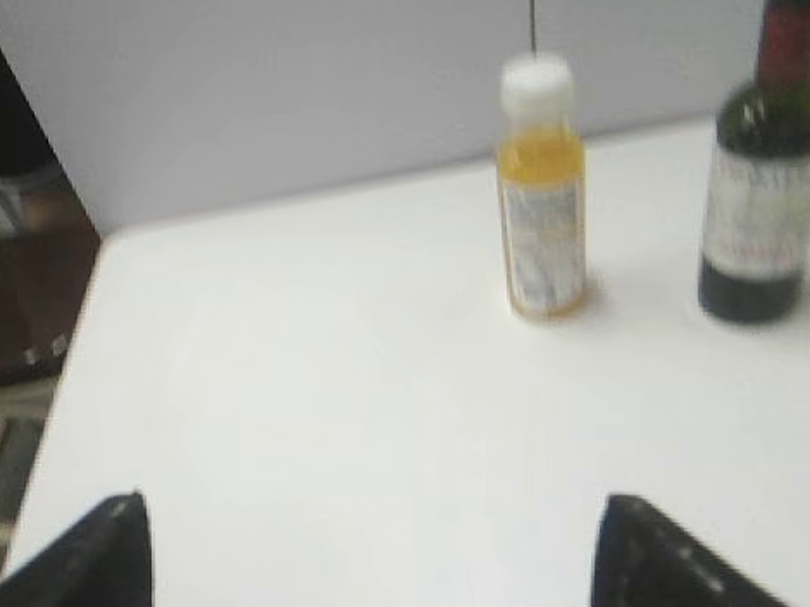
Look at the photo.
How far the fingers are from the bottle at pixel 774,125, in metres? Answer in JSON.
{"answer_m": 0.357}
